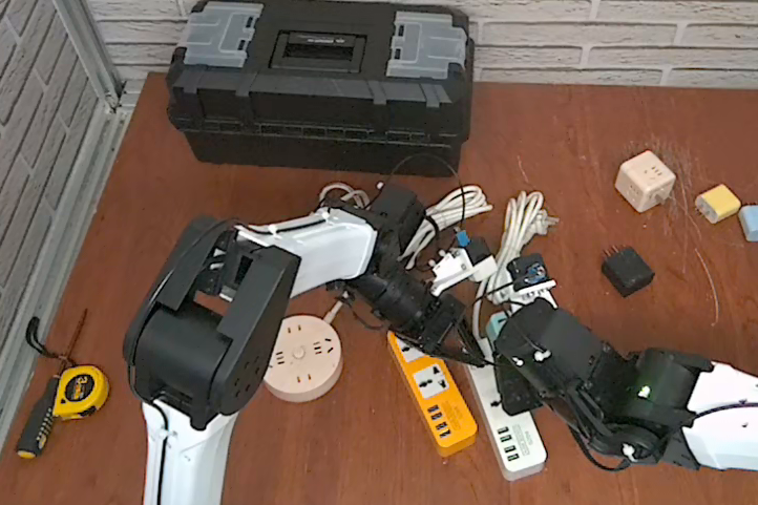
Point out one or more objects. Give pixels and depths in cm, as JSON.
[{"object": "black plastic toolbox", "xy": [312, 86], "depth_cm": 100.0}]
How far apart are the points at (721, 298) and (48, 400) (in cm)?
84.0
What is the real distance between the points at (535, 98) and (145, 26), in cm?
62.5
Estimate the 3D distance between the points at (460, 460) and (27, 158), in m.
0.70
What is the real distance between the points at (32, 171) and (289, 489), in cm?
56.4
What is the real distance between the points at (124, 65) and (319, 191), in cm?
43.3
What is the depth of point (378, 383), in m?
0.92
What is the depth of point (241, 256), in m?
0.60
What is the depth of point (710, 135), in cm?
118.5
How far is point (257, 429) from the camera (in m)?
0.89
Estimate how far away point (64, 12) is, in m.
1.11
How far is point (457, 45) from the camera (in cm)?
104.5
